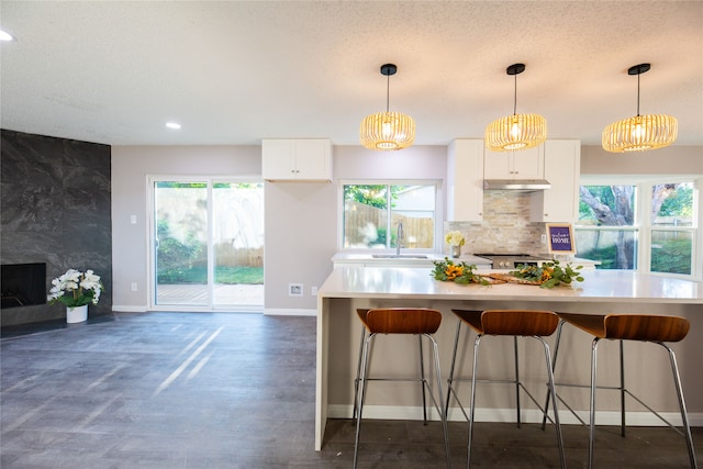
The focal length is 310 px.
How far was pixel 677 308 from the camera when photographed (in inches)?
75.6

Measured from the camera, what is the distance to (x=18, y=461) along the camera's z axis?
5.39 ft

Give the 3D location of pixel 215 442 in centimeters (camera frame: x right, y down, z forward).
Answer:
(-80, 122, 180)

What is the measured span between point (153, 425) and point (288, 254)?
2507 millimetres

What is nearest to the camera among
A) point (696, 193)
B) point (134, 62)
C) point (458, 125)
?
point (134, 62)

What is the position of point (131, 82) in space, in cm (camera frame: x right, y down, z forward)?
(-174, -120, 242)

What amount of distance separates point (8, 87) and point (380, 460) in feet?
13.0

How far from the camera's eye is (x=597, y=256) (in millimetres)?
4305

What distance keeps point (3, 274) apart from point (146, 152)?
2176mm

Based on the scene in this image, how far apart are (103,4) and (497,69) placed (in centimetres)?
236

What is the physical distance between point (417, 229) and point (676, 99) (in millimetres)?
2714

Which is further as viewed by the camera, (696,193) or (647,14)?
(696,193)

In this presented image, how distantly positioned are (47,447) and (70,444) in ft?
0.37

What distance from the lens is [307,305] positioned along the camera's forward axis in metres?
4.21

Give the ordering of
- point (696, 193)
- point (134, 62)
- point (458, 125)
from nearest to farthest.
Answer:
1. point (134, 62)
2. point (458, 125)
3. point (696, 193)

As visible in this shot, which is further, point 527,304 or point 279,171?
point 279,171

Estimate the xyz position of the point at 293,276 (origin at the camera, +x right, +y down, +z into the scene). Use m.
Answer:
(-0.80, 0.58, 4.23)

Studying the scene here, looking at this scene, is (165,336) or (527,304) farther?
(165,336)

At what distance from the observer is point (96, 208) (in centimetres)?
416

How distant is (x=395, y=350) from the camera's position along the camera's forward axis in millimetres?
2018

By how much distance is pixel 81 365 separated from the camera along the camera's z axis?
8.89 feet

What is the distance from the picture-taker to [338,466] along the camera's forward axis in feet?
5.35

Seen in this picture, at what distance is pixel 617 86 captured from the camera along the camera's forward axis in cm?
236
